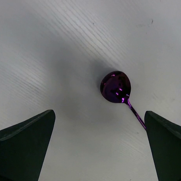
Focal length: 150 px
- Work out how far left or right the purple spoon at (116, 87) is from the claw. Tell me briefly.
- Estimate: 1.8 cm to the right.
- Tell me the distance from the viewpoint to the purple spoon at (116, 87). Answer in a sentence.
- It's roughly 17.9 cm from the lens.
